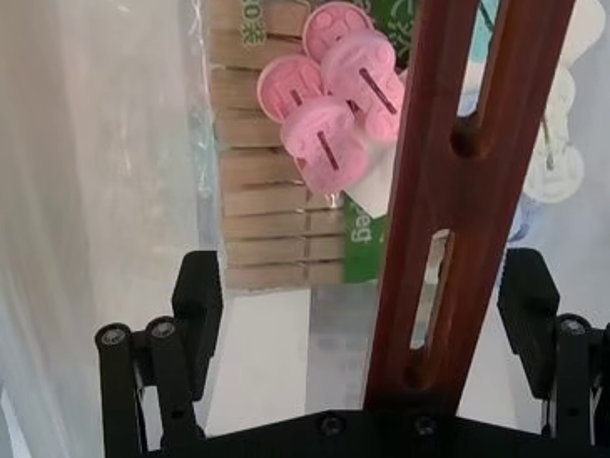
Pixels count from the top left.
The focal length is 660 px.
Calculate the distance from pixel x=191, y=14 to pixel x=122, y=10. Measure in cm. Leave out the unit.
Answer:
2.6
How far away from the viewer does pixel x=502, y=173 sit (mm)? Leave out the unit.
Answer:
94
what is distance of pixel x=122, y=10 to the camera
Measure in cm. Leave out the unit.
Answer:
23.6
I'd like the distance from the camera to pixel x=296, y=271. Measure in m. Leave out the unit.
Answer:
0.267
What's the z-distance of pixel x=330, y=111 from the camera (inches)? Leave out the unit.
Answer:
8.1
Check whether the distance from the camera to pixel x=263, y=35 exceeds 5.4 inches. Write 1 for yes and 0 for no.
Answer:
1
